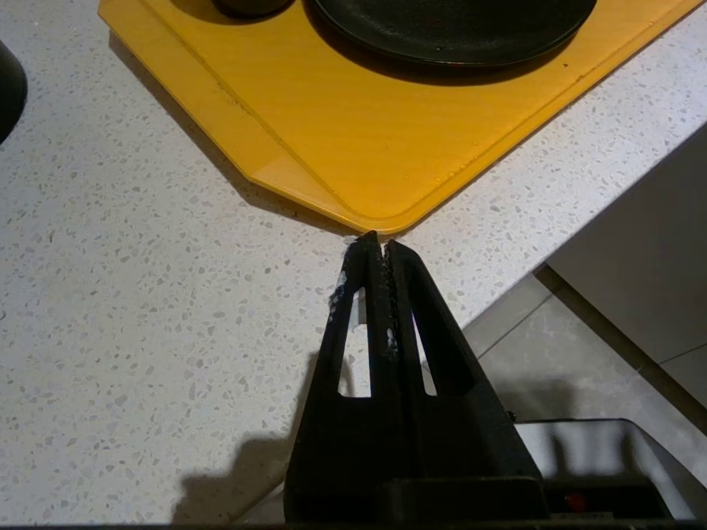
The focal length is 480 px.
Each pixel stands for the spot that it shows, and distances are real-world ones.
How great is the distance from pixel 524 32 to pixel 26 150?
0.321 m

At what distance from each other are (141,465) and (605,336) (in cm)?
111.5

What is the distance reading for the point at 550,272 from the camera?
115.6 centimetres

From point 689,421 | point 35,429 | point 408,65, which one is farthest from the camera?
point 689,421

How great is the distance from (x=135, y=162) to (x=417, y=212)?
16.9cm

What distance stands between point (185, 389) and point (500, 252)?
0.568 ft

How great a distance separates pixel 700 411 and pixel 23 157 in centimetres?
123.0

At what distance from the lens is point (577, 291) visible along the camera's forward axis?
1.126 meters

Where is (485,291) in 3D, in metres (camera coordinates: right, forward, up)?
(0.068, 0.248, -0.014)

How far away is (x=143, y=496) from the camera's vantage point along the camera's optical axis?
0.667 ft

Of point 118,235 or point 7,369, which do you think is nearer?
point 7,369

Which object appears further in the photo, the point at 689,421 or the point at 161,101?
the point at 689,421

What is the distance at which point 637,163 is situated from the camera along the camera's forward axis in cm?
28.5

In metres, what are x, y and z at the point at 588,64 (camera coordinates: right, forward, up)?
(0.152, 0.316, 0.130)

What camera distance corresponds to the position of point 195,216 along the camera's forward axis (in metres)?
0.265

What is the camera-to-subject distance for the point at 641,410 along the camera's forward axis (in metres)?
1.039

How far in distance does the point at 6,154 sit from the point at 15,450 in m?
0.178

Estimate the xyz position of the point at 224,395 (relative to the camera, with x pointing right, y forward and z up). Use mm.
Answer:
(-60, 223, -61)

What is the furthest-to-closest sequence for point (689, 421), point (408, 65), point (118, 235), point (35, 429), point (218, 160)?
point (689, 421), point (408, 65), point (218, 160), point (118, 235), point (35, 429)

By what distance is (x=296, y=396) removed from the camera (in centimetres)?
22.4

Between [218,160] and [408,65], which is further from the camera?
[408,65]

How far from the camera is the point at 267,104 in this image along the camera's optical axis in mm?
297

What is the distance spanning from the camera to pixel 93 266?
25.2 centimetres
